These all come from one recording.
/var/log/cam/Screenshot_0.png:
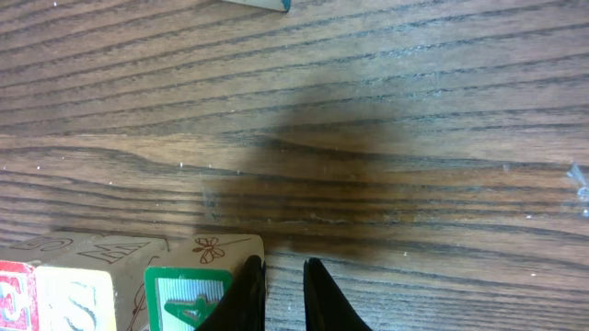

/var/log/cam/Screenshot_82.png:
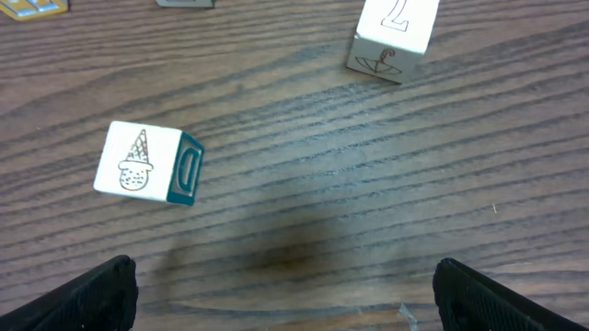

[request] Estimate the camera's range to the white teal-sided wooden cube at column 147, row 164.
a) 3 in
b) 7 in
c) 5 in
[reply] c
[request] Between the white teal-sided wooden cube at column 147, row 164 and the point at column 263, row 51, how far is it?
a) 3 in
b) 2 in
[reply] a
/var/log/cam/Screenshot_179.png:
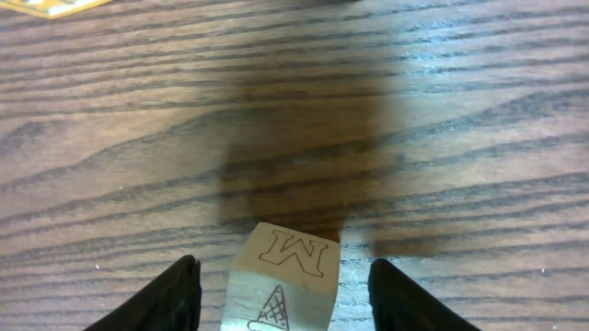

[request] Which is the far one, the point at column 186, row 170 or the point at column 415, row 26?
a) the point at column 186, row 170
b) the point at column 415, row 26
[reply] a
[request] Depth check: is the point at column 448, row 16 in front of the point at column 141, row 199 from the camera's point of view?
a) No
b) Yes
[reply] b
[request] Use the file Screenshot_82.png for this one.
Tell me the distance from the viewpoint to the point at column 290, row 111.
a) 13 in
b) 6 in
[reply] b
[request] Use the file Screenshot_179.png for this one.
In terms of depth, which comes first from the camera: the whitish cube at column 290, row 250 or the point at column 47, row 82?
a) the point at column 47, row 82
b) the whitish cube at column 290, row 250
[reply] b
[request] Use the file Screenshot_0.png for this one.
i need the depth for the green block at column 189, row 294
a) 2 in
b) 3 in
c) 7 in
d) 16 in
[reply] b
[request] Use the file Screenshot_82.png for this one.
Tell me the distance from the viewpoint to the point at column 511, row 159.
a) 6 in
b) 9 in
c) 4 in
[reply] a
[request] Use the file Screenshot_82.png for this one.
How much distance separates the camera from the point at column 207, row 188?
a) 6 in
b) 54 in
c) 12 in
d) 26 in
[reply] a
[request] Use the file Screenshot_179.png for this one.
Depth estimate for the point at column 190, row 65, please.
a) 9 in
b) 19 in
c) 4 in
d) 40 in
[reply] c
